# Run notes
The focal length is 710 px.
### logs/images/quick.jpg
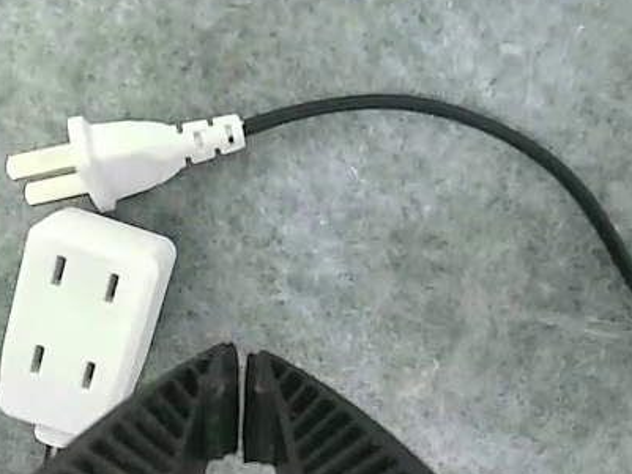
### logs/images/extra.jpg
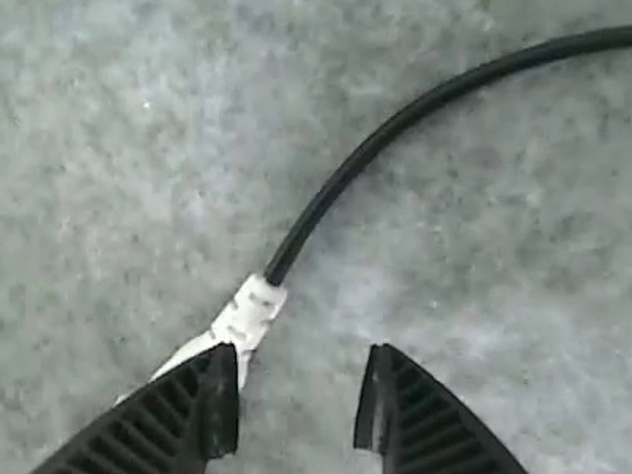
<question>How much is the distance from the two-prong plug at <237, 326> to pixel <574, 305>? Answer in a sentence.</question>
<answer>The actual distance between the two-prong plug at <237, 326> and pixel <574, 305> is close to 6.3 cm.</answer>
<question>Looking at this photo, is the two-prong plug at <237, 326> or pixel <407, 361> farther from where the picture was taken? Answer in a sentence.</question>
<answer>Given the two-prong plug at <237, 326> and pixel <407, 361>, the farther one from the lens is the two-prong plug at <237, 326>.</answer>
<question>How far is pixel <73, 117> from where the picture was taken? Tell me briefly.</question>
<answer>The depth at pixel <73, 117> is 14.4 cm.</answer>
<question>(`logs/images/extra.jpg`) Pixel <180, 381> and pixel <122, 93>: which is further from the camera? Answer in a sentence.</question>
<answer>Checking pixel <180, 381> against pixel <122, 93>, the farther from the camera turns out to be pixel <122, 93>.</answer>
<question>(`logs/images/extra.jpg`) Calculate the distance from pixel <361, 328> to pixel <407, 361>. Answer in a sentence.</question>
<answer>A string stretched from pixel <361, 328> to pixel <407, 361> would measure 2.2 cm.</answer>
